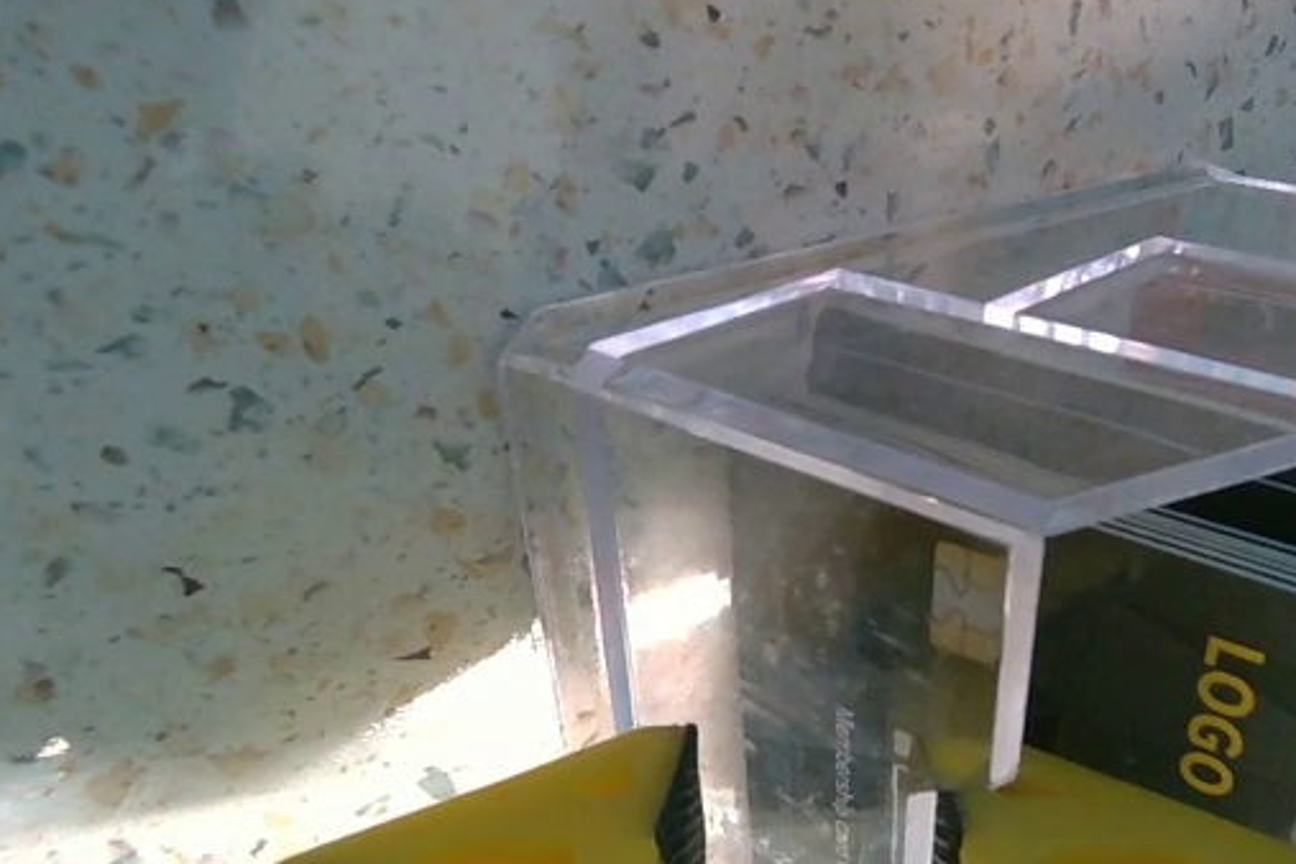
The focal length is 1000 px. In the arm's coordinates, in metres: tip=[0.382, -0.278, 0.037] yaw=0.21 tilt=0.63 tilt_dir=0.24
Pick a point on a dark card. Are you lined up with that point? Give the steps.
Dark card: pixel (847, 648)
Spot straight below the gripper: (808, 778)
Offset right in the picture ≈ -0.001 m
Offset up in the picture ≈ 0.021 m
Picture right, in the arm's axes = (cos(yaw), sin(yaw)) = (cos(0.21), sin(0.21)) = (0.978, 0.208)
Picture up, in the arm's axes = (-sin(yaw), cos(yaw)) = (-0.208, 0.978)
Move = offset right * picture right + offset up * picture up = -0.001 * (0.978, 0.208) + 0.021 * (-0.208, 0.978) = (-0.005, 0.020) m
Target = tip + move = (0.382, -0.278) + (-0.005, 0.020) = (0.377, -0.258) m
Length of the move = sqrt((-0.005)^2 + 0.020^2) = 0.021 m
Lined up (within 0.02 m)? 0.021 >= 0.02, so no
